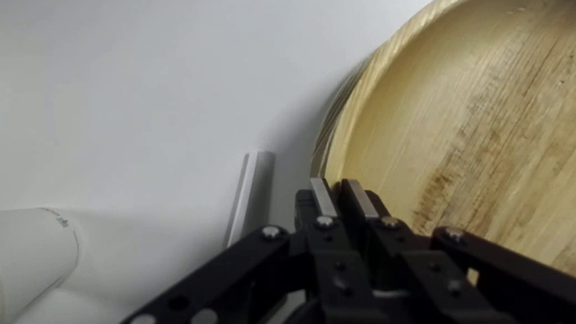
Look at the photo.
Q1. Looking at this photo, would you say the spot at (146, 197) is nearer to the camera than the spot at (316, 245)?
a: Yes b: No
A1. b: No

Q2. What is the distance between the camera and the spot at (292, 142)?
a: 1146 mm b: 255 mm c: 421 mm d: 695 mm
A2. b: 255 mm

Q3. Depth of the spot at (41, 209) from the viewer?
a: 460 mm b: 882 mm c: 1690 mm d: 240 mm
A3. d: 240 mm

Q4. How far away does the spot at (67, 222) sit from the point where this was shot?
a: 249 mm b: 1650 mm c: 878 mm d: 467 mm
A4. a: 249 mm

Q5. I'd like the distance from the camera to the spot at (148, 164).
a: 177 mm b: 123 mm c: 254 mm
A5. c: 254 mm

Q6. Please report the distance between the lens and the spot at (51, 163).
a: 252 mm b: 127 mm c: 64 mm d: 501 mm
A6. a: 252 mm

